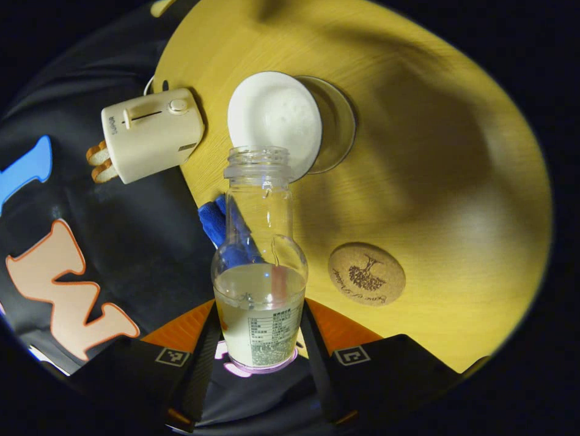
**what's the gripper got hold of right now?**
a clear bottle

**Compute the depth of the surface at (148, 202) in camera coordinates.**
37.1 cm

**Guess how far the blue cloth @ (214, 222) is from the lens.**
27.8 cm

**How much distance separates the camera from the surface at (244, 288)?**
9.4 cm

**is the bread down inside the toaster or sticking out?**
The bread is sticking out of the toaster.

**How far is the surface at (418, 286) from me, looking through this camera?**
14.3 cm

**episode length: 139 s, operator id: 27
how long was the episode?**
139 s

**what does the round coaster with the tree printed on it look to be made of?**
cork

